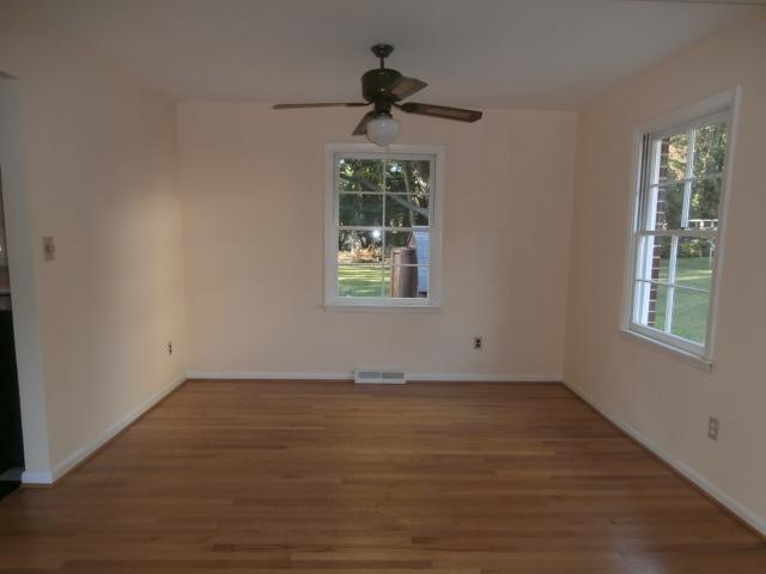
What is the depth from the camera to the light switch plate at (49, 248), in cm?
240.0
